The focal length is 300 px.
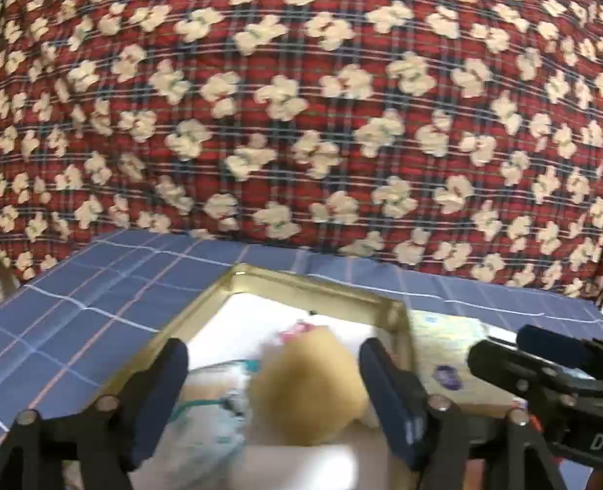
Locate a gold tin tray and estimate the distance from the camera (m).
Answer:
[318, 286], 0.330 m

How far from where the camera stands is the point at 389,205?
1.574 feet

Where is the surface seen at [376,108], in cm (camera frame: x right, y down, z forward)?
(11.7, -20.8, 41.3)

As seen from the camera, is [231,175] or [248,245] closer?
[231,175]

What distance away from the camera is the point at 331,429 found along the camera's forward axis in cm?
15.9

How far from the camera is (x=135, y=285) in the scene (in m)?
0.35

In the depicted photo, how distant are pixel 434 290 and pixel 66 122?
800mm

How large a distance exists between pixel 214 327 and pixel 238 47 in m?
0.40

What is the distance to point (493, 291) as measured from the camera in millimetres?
491

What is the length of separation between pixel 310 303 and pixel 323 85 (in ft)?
1.03

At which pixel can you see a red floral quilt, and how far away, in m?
[305, 102], 0.414 m

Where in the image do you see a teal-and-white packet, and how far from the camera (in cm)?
(207, 420), 14.5 cm

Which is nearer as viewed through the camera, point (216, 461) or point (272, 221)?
point (216, 461)

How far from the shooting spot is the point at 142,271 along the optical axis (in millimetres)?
385

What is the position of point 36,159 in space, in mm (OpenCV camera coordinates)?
(-610, -219, 475)

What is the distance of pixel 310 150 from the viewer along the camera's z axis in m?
0.45

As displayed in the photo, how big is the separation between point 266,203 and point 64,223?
49.2 centimetres

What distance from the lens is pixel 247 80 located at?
406 millimetres

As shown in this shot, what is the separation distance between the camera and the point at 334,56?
0.39 meters

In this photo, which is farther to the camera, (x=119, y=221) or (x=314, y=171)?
(x=119, y=221)

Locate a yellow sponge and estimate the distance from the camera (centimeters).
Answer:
(309, 391), 16.4 centimeters
